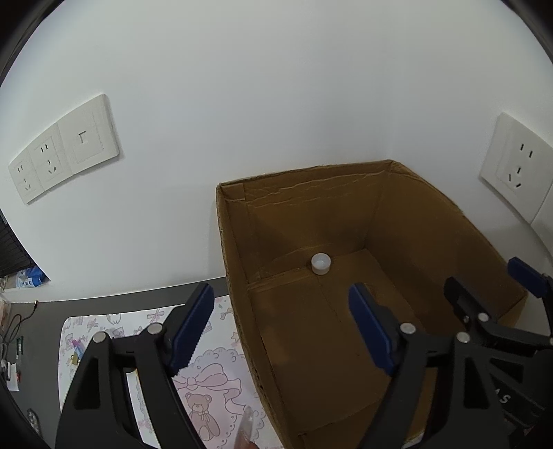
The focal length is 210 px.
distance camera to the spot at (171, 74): 0.162 m
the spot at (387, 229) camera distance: 0.354 m
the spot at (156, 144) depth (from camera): 0.212 m
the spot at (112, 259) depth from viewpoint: 0.301 m
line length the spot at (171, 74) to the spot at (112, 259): 0.331 m
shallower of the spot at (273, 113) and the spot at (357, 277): the spot at (273, 113)
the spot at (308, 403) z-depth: 0.228 m
